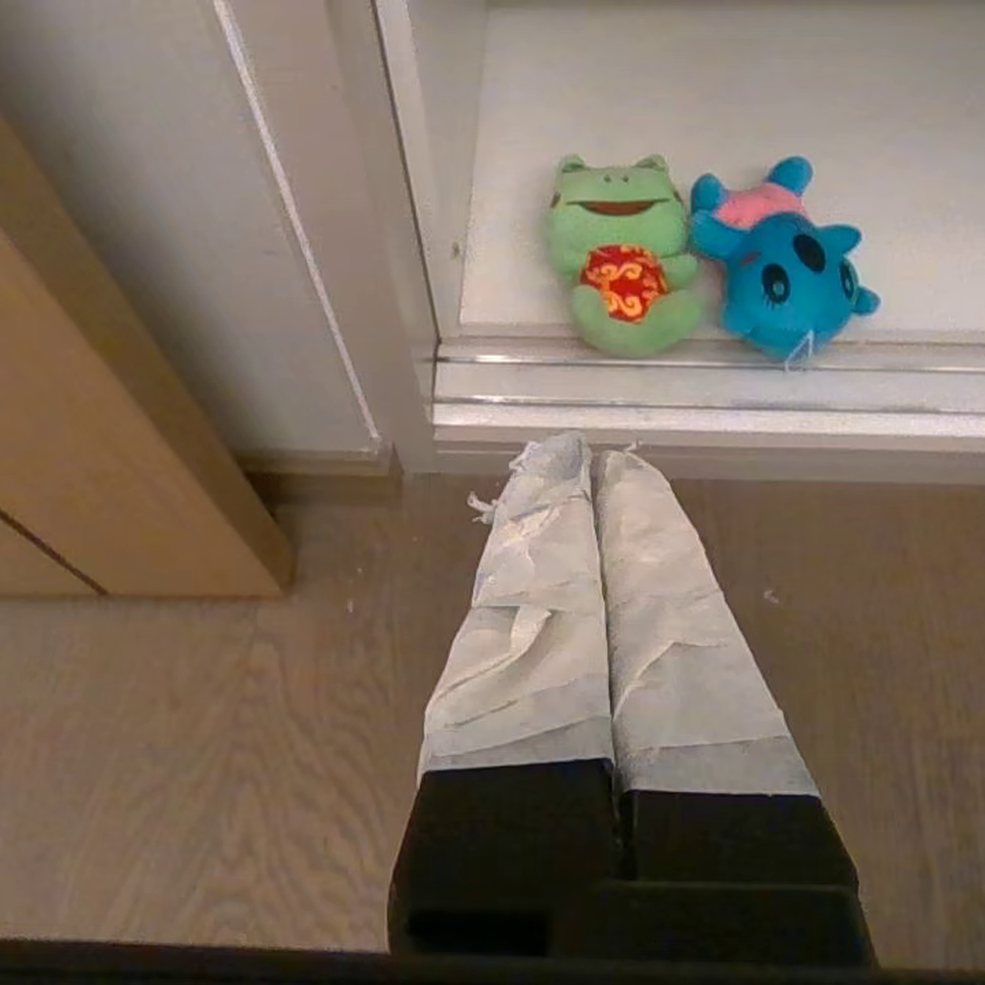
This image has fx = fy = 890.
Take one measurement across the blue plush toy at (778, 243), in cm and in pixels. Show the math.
Actual size ≈ 14.4 cm
Edges: (757, 187), (818, 347)
Apparent size = √((818 - 757)² + (347 - 187)²) = 171 px
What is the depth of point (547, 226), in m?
0.748
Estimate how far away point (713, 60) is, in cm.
88.5
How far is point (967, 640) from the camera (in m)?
0.708
